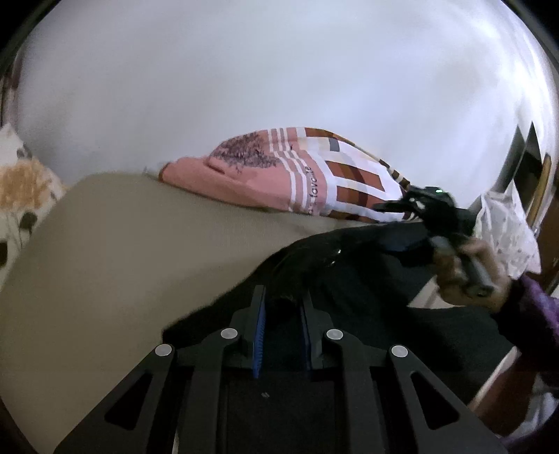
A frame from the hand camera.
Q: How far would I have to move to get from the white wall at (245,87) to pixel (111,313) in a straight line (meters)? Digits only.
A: 0.539
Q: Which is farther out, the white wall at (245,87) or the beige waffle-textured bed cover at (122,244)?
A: white wall
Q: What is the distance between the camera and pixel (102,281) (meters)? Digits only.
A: 0.208
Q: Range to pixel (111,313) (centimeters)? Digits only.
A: 18.4
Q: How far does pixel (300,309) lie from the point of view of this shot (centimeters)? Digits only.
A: 9.8
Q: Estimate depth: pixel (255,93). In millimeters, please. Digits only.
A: 454
